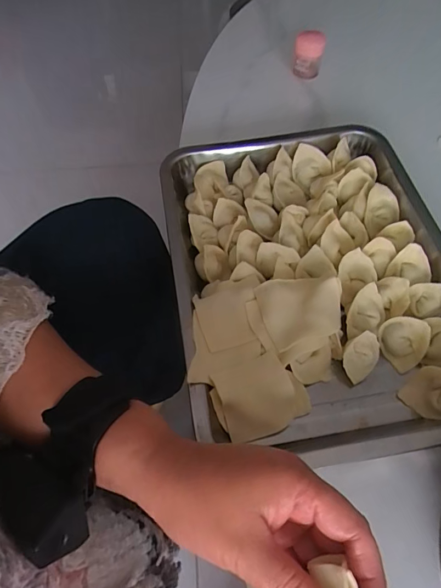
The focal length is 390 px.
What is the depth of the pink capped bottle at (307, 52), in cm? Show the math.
Endpoints: (312, 30), (304, 79)
True size ≈ 7.1 cm
Apparent size = √((312 - 304)² + (79 - 30)²) = 50 px
Depth = focal length · true size / apparent size = 390 · 7.1 / 50 = 55.4 cm
